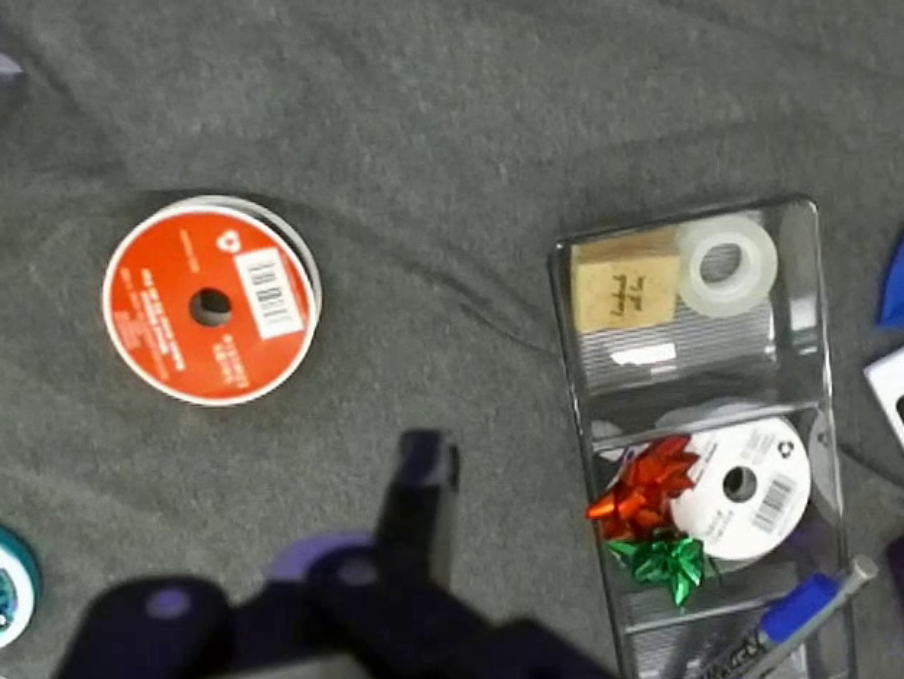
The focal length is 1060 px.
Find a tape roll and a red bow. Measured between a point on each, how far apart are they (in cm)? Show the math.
Tape roll: at (721, 298), depth: about 54.9 cm
Red bow: at (631, 507), depth: about 54.2 cm
Offset across the image: about 11.7 cm
Depth offset = 54.9 - 54.2 = 0.7 cm
Straight-line distance = sqrt(offset across the image^2 + depth offset^2) = sqrt(11.7^2 + 0.7^2) = 11.7 cm
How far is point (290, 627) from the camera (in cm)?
11.3
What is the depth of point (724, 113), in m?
0.530
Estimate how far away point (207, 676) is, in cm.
10.1
